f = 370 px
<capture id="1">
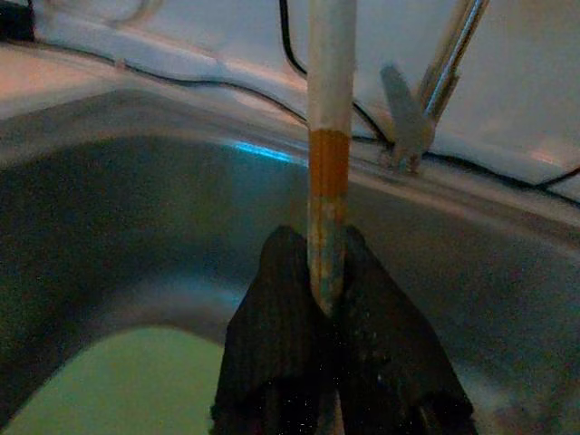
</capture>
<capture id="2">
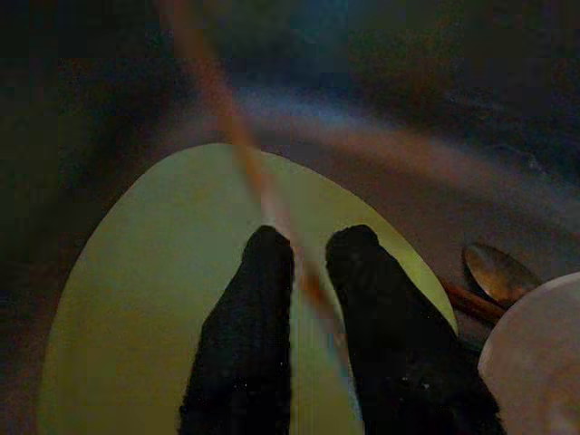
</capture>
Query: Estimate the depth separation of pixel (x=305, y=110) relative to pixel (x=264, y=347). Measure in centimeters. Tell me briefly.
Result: About 22.0 cm.
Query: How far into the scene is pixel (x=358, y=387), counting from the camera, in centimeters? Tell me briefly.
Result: Approximately 6.4 cm.
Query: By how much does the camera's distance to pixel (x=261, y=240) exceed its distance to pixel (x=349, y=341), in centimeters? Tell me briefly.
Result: 2.2 cm more distance.
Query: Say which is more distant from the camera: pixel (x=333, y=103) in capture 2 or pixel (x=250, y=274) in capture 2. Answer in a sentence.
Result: Pixel (x=333, y=103) in capture 2 lies farther out.
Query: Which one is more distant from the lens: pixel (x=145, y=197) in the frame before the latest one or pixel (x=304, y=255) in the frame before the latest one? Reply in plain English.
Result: Pixel (x=145, y=197) in the frame before the latest one, by depth.
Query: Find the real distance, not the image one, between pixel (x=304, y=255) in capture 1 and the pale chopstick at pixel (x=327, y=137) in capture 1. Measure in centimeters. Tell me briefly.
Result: Close to 2.4 cm.
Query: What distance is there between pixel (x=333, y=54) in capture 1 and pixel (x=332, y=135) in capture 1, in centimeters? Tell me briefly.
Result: Roughly 1.4 cm in a straight line.
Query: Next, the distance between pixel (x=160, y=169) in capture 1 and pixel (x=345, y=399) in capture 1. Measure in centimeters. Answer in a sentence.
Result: That's roughly 25.5 cm.
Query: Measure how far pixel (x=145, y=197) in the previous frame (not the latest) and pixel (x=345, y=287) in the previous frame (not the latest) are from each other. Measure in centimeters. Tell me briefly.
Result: 24.6 cm
